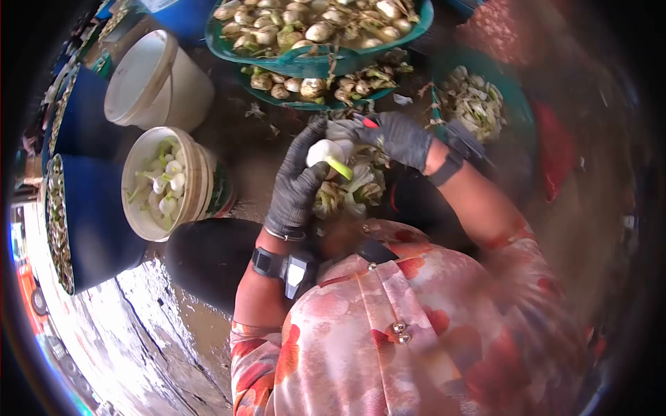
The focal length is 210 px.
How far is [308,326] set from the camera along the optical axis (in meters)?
0.198

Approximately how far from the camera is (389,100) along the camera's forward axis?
70.3 cm

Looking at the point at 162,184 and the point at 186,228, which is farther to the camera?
the point at 162,184

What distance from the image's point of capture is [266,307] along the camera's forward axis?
0.276 meters

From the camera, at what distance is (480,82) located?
582 millimetres

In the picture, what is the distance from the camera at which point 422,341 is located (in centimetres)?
14.3

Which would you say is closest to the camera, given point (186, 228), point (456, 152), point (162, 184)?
point (456, 152)

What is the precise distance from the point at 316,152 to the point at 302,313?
0.664 ft

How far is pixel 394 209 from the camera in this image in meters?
0.639

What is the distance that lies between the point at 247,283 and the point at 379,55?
599 mm

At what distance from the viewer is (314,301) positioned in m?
0.222

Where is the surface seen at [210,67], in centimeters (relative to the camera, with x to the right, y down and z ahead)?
(-52.5, -61.3, 63.0)

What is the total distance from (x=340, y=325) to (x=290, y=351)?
6.6 cm

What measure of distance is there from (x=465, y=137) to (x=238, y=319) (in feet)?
1.419

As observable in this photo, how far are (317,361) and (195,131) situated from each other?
0.887m

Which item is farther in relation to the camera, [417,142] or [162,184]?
[162,184]

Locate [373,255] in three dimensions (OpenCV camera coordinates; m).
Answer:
(0.053, 0.060, 0.285)

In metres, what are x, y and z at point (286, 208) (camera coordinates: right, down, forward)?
(-0.060, -0.005, 0.263)

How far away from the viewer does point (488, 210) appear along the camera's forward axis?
0.822 ft

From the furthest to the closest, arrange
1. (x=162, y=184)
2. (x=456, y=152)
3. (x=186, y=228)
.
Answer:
1. (x=162, y=184)
2. (x=186, y=228)
3. (x=456, y=152)

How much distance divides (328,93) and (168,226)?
56.3cm

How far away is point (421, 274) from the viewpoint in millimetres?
208

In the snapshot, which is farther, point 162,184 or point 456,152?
point 162,184
